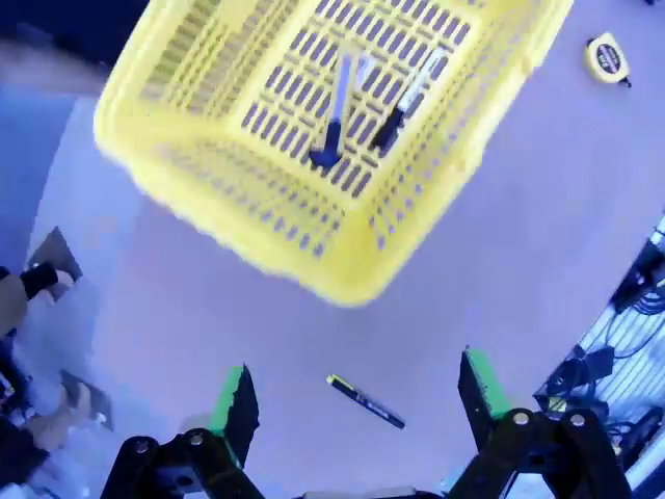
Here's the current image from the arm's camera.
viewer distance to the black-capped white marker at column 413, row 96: 0.378 m
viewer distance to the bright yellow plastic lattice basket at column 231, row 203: 0.270 m
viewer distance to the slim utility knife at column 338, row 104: 0.385 m
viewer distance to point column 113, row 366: 0.527 m
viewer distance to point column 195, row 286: 0.471 m
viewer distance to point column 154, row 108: 0.284 m
